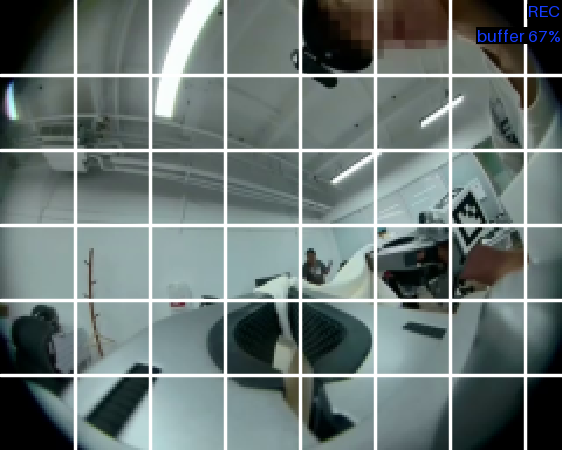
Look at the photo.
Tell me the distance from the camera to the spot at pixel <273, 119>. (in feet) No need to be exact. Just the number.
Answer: 7
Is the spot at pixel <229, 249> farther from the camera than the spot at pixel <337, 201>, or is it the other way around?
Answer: spot at pixel <337, 201>
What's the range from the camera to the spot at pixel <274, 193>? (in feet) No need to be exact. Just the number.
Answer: 8
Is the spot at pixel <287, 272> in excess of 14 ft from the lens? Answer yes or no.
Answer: no
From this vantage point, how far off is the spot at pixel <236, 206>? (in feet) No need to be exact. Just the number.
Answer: 8
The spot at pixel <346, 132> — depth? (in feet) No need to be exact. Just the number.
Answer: 8
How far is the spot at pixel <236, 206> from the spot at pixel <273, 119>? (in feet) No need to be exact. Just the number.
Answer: 6
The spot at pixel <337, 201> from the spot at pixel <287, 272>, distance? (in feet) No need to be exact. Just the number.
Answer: 9
